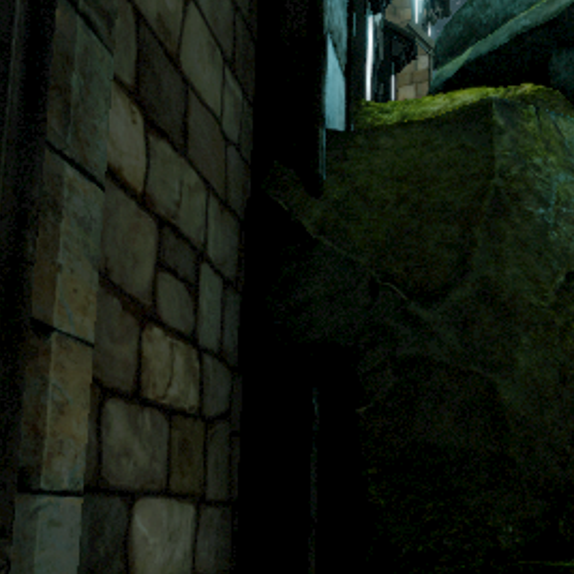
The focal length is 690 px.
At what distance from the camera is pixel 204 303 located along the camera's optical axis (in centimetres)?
289

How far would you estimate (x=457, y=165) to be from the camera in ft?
11.5

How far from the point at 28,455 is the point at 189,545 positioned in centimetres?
120

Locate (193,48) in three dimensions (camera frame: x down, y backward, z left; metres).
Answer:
(-0.94, -3.01, 0.41)

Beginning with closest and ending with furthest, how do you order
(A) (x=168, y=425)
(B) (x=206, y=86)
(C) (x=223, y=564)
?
(A) (x=168, y=425) → (C) (x=223, y=564) → (B) (x=206, y=86)

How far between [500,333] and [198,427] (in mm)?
1235

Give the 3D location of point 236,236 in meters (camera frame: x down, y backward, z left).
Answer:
(-0.21, -3.32, 0.26)

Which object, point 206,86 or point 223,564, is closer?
point 223,564

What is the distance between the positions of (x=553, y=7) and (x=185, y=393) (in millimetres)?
13097

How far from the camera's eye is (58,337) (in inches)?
67.6

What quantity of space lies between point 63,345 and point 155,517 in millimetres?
865

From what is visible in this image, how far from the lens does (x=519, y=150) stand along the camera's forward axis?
11.7ft

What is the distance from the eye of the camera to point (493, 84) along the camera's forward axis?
48.9ft

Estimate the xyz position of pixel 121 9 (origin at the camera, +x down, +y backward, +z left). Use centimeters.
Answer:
(-89, -243, 58)

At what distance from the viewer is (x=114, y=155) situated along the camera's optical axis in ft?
7.41

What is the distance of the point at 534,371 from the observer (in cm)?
273

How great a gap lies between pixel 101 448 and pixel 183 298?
2.71ft

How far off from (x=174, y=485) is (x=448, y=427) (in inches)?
41.2

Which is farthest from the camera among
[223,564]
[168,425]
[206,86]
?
[206,86]

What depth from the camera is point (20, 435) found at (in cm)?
147

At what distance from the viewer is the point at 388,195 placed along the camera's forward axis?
11.2 ft

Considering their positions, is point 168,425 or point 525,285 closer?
point 168,425
